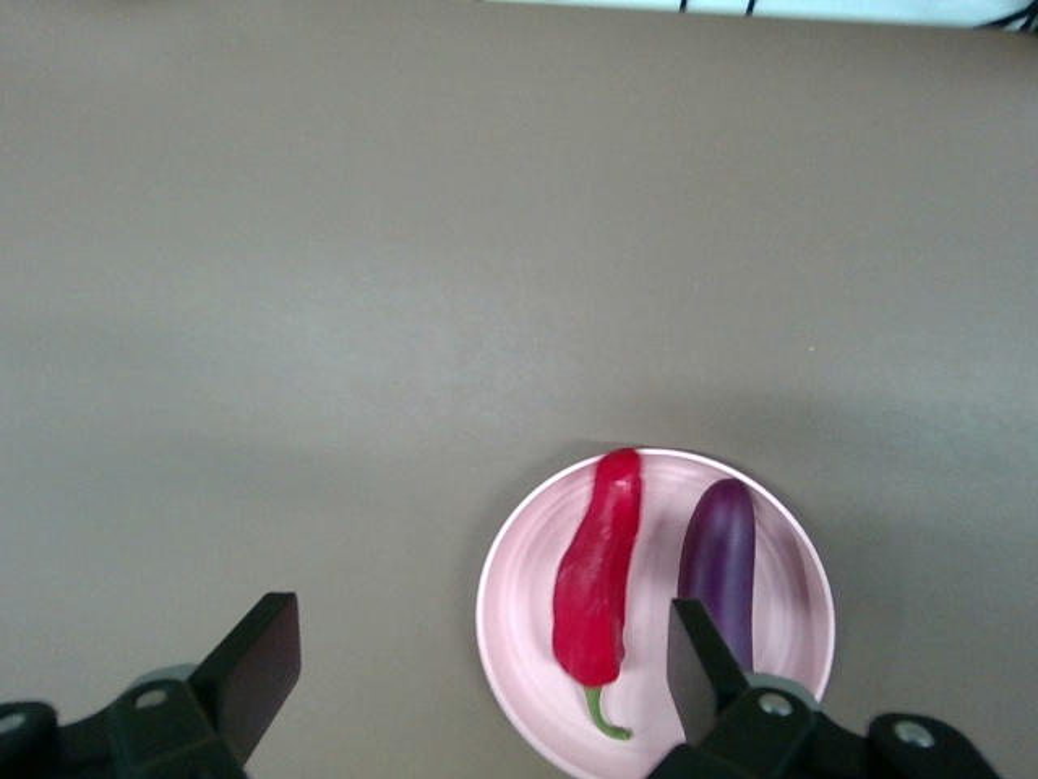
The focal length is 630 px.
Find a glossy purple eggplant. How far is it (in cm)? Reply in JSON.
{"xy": [717, 562], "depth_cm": 32.7}
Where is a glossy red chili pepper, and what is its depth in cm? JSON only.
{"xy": [596, 572], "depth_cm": 34.8}
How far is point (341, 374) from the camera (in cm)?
39.9
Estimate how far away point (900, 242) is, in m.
0.36
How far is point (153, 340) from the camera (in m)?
0.41
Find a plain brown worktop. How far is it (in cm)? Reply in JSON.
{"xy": [406, 276], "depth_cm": 39.2}
